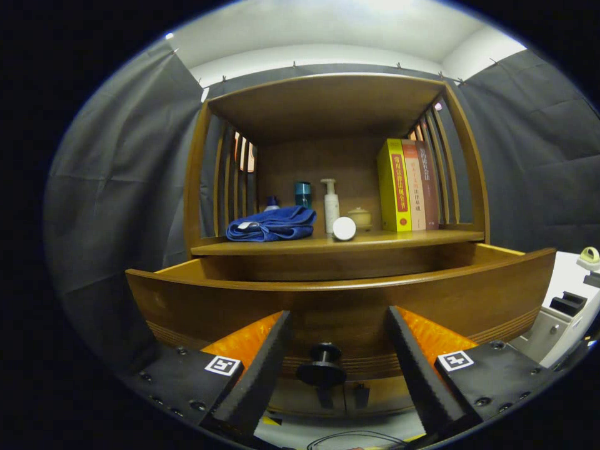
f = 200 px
| sensor-to-white round lid near (344, 228) distance | 0.370 metres |
| deeper object, pixel (181, 224) vs the folded blue towel near (272, 224) | Pixel (181, 224) |
| the dark cup near (302, 194) z distance from camera | 0.629 metres |
